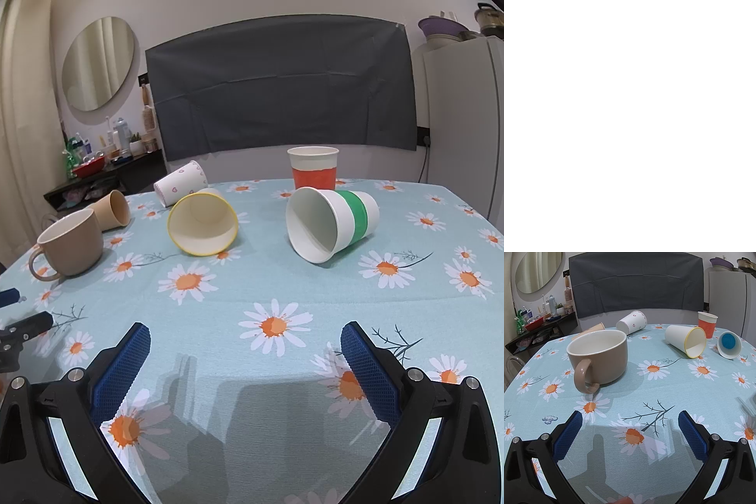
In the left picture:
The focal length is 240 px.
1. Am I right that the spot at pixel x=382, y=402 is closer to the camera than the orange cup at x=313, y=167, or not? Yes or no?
yes
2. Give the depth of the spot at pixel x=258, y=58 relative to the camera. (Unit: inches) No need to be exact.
29 inches
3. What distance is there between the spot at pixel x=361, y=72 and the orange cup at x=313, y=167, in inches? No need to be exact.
32 inches
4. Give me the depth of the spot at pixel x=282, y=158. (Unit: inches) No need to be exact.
38 inches
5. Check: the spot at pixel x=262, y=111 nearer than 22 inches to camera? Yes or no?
no
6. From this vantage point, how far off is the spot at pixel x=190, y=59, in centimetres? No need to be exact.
77 centimetres
